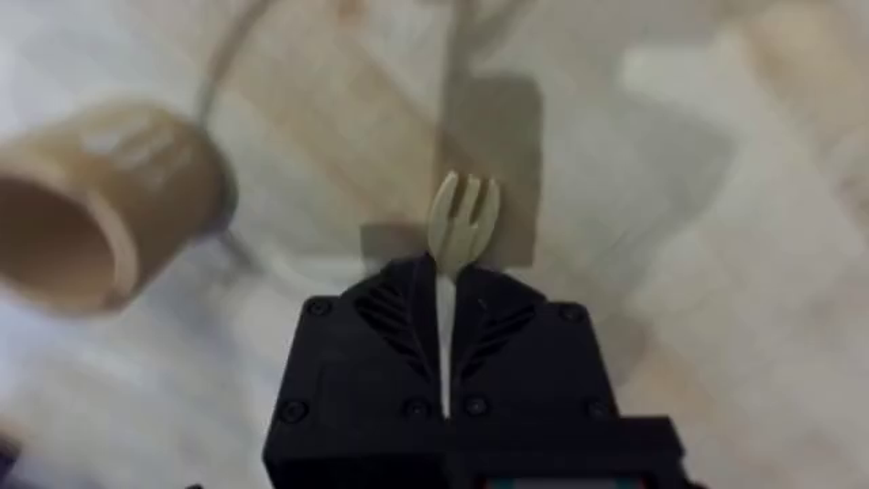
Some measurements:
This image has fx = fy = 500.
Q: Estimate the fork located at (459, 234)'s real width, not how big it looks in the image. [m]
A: 0.026
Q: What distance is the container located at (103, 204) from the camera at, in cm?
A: 13.4
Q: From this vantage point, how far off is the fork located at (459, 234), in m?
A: 0.203
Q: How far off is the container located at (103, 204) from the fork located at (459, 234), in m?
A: 0.121
